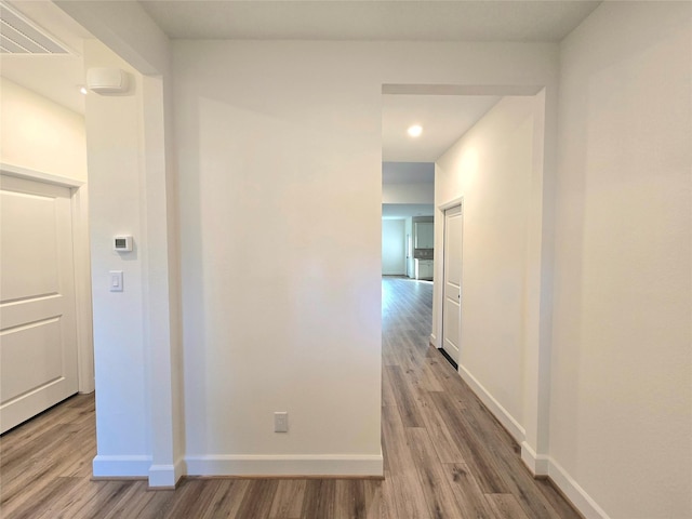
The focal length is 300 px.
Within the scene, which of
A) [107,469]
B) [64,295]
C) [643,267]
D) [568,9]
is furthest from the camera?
[64,295]

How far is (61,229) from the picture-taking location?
2.68 meters

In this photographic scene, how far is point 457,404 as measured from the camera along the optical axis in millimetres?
2713

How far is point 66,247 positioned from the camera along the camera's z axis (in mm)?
2730

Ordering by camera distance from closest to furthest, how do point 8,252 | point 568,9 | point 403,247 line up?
point 568,9 → point 8,252 → point 403,247

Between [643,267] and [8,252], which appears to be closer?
[643,267]

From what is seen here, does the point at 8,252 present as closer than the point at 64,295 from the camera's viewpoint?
Yes

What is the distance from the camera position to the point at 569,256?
1.69 metres

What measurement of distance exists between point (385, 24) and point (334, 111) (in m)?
0.51

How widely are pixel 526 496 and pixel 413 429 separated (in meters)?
0.80

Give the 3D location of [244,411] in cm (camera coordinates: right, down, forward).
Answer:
(-62, 94, 184)

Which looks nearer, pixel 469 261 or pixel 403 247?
pixel 469 261

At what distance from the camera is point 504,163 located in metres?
2.43

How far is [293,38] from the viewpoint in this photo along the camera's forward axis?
5.67 ft

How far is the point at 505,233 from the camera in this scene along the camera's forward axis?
8.02 ft

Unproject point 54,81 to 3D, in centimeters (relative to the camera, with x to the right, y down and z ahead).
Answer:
(-218, -133, 224)

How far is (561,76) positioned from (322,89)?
141cm

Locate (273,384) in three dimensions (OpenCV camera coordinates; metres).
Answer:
(-0.45, 0.77, 1.84)

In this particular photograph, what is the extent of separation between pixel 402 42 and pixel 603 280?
66.2 inches

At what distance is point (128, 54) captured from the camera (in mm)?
1488

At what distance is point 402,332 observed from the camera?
495cm

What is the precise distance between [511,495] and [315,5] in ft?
9.26

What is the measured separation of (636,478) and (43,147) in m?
4.37
